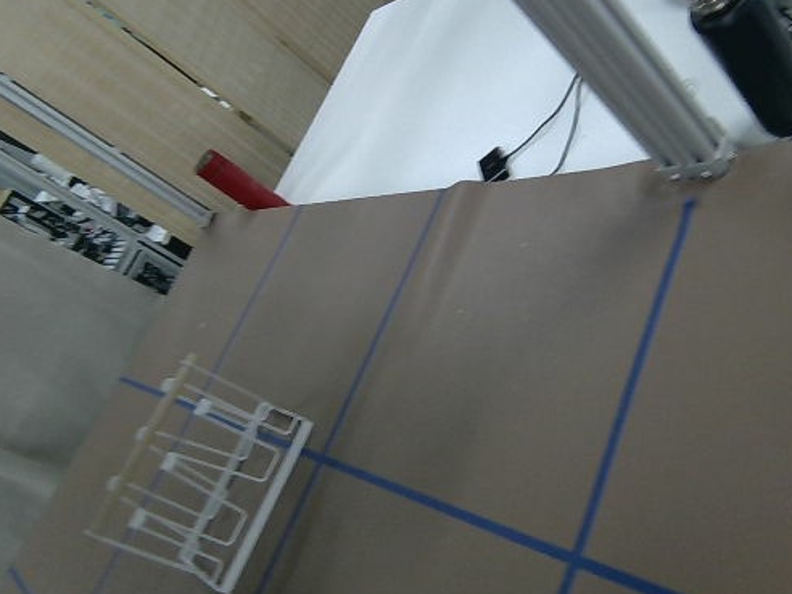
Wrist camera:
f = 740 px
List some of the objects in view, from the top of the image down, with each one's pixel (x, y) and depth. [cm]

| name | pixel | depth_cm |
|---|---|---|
| red cylinder | [214, 168] | 151.2 |
| black power plug | [493, 168] | 115.9 |
| white dish rack | [166, 491] | 116.7 |

